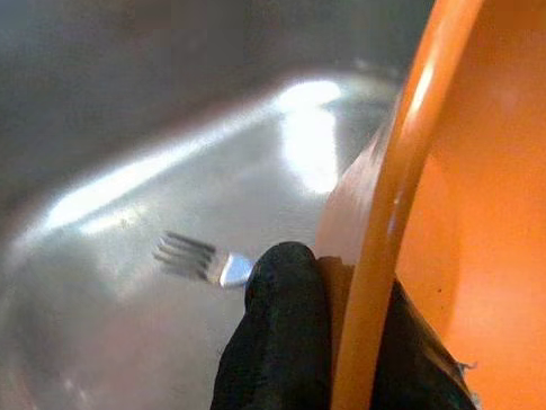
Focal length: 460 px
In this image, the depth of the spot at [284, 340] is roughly 6.4 cm.
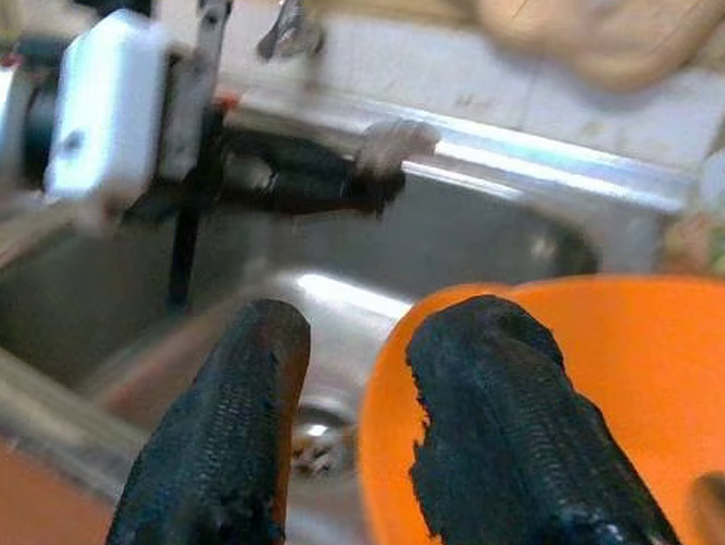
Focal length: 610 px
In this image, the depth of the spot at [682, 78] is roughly 51.3 cm.
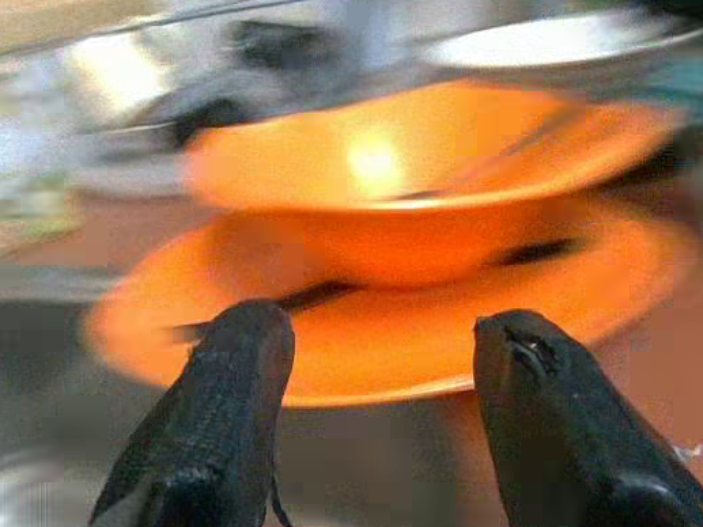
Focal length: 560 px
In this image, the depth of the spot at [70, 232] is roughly 40.5 cm.
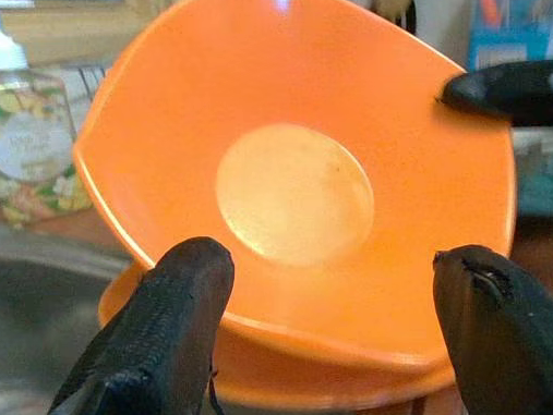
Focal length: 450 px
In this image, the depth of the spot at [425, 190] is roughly 25.1 cm.
